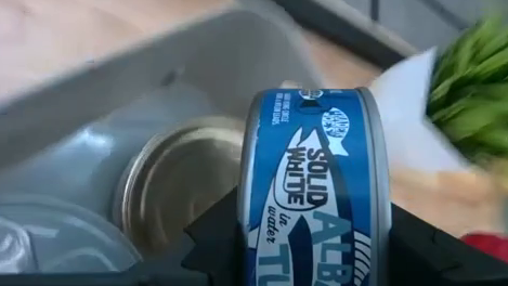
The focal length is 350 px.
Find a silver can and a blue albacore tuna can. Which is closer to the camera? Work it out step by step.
Silver can: at (184, 169), depth ≈ 16.8 cm
Blue albacore tuna can: at (314, 202), depth ≈ 7.6 cm
Depths: 7.6 < 16.8
Answer: blue albacore tuna can
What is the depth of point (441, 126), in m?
0.228
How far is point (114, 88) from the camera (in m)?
0.181
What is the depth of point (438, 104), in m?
0.224
